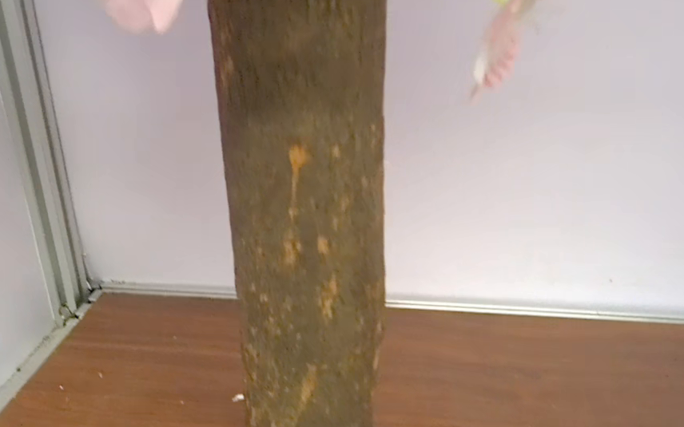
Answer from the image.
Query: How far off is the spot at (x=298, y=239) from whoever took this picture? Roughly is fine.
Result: Roughly 18 centimetres
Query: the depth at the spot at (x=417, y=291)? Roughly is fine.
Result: Roughly 51 centimetres
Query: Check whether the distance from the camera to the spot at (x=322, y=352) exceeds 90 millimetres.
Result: Yep
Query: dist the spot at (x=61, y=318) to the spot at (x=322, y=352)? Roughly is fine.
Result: Roughly 36 centimetres
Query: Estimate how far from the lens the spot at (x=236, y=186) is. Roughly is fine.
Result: Roughly 18 centimetres
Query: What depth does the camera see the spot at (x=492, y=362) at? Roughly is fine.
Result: Roughly 40 centimetres
